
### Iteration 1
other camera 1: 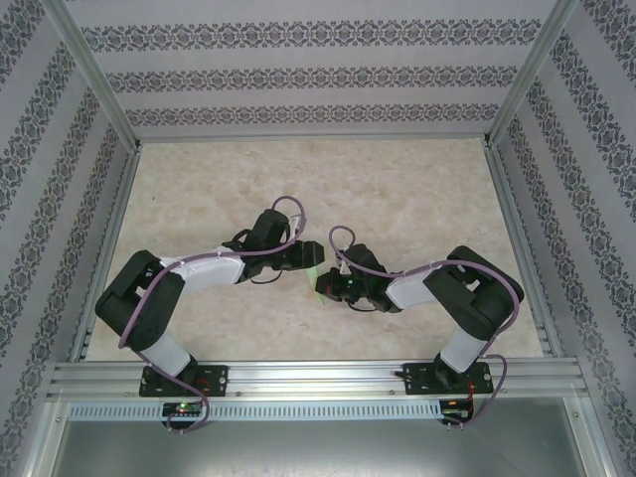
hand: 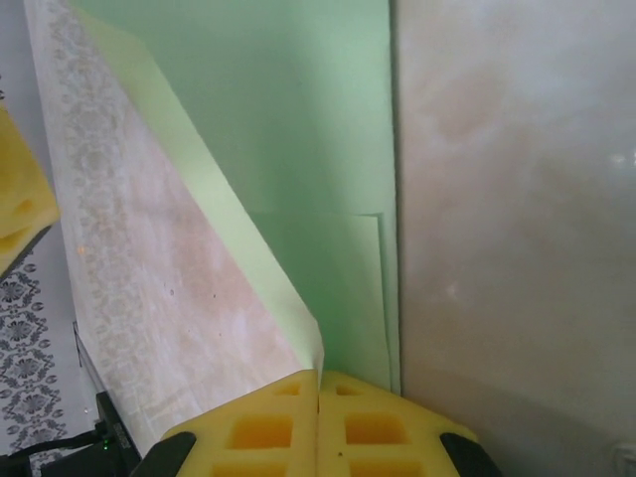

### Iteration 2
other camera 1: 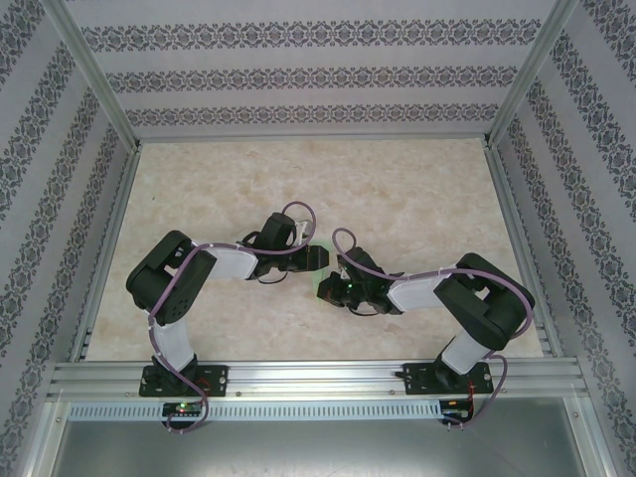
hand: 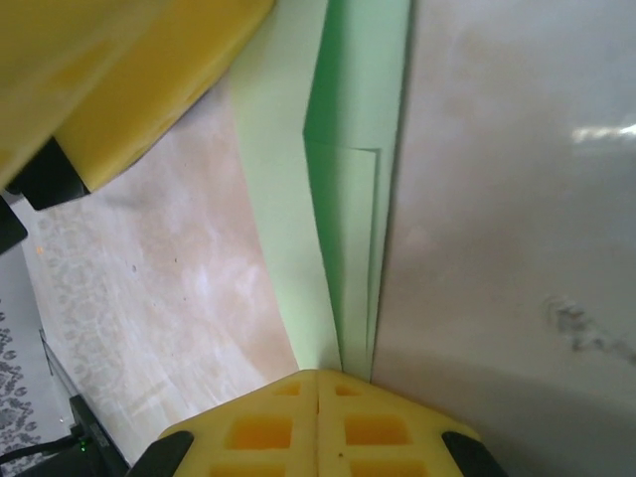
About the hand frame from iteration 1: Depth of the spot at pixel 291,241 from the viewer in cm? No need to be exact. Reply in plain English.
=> The camera's distance to the spot at pixel 291,241 comes out to 10 centimetres.
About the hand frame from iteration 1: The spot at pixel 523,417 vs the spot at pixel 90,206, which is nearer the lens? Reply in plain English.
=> Comparing the spot at pixel 523,417 and the spot at pixel 90,206, the smaller distance from the camera belongs to the spot at pixel 523,417.
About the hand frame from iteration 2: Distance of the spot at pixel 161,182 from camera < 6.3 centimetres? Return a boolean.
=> false
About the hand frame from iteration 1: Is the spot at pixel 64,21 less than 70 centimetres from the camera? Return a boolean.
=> true
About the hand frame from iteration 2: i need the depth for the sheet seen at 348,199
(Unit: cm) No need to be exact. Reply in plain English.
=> The sheet seen at 348,199 lies at roughly 8 centimetres from the camera.
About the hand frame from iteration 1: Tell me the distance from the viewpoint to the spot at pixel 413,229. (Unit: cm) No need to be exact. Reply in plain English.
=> The distance between the lens and the spot at pixel 413,229 is 7 centimetres.
